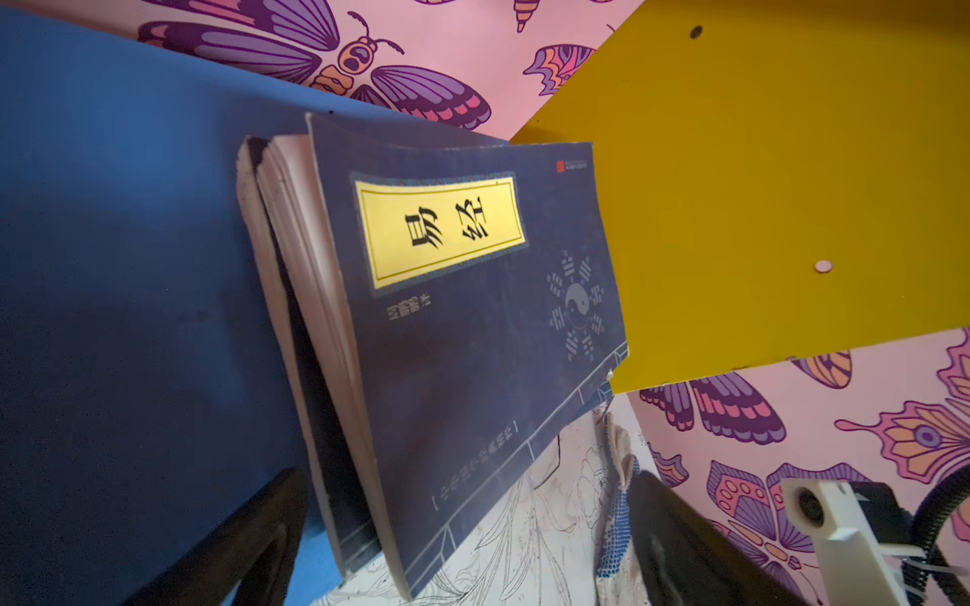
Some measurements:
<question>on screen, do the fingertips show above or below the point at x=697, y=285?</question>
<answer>below</answer>
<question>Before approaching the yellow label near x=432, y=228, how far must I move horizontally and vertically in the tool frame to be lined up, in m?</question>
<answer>0.011 m to the left / 0.051 m up</answer>
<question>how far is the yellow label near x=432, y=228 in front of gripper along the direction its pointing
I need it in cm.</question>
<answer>about 6.5 cm</answer>
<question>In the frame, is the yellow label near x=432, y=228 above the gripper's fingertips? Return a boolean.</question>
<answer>true</answer>
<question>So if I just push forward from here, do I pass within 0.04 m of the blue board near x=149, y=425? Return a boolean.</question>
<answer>false</answer>
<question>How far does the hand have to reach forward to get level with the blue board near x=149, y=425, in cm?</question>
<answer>about 1.3 cm</answer>
